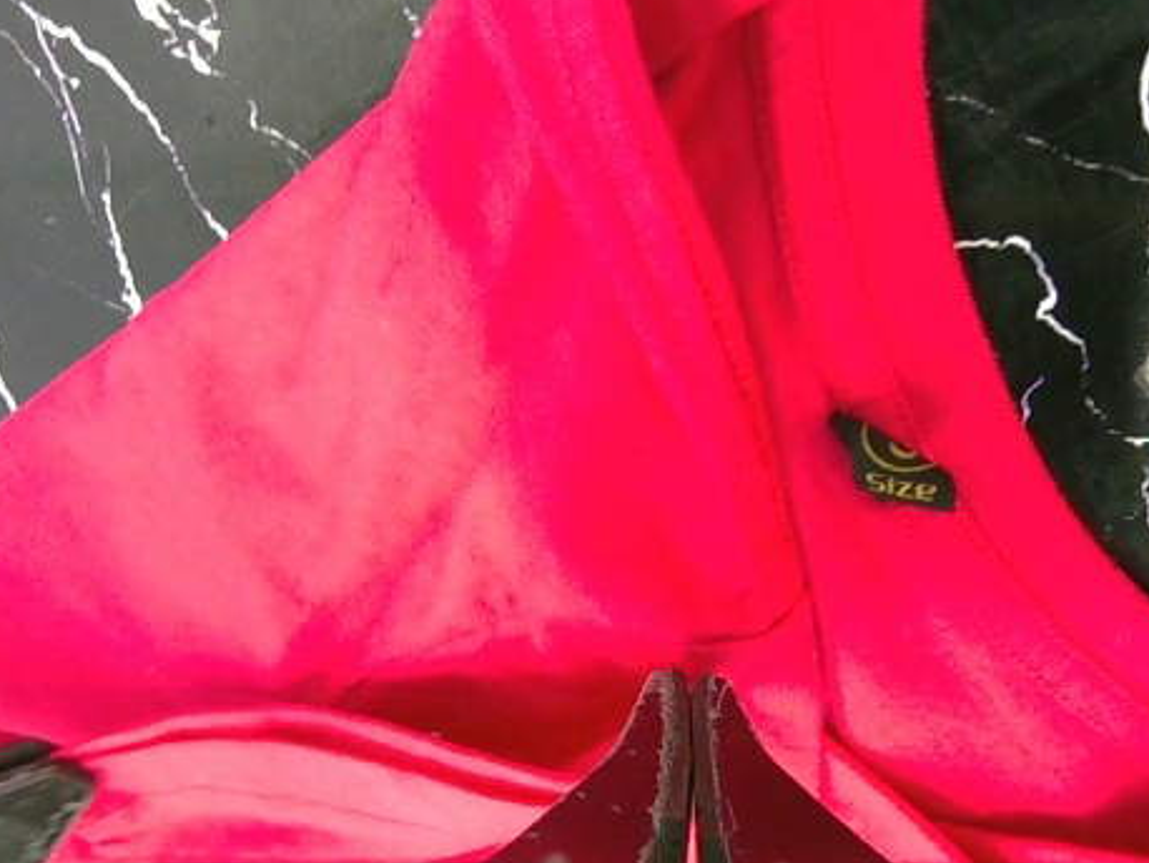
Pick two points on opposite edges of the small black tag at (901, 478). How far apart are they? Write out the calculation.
True size ≈ 1.8 cm
Edges: (846, 446), (952, 508)
Size in pixels = √((952 - 846)² + (508 - 446)²) = 123 px
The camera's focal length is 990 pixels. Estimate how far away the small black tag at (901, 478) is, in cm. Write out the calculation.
Depth = focal length × true size / size in pixels = 990 × 1.8 / 123 = 14.5 cm
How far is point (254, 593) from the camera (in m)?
0.196
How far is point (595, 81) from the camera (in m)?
0.127
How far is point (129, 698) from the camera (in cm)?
22.6
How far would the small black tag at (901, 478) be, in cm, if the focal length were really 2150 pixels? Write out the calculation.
Depth = focal length × true size / size in pixels = 2150 × 1.8 / 123 = 31.5 cm
